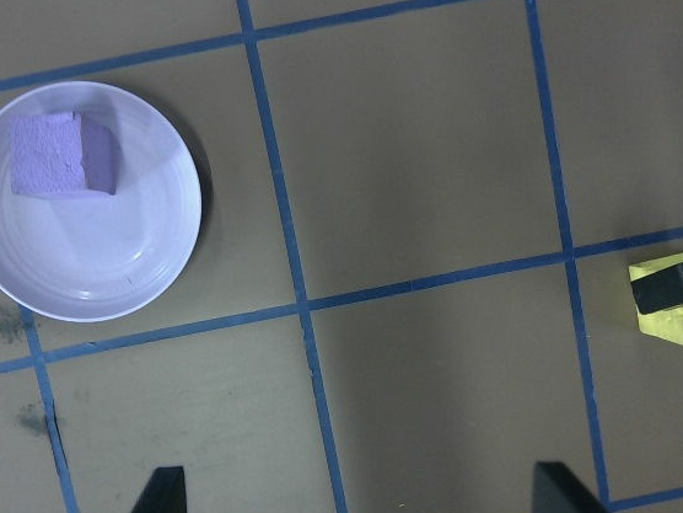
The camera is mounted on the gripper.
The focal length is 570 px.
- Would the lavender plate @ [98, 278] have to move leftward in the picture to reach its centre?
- No.
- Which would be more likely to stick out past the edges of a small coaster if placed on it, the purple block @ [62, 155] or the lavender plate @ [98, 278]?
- The lavender plate.
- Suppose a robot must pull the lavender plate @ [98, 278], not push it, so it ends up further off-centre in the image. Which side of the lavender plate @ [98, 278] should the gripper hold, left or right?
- Left.
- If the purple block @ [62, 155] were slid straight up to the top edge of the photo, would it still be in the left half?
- Yes.
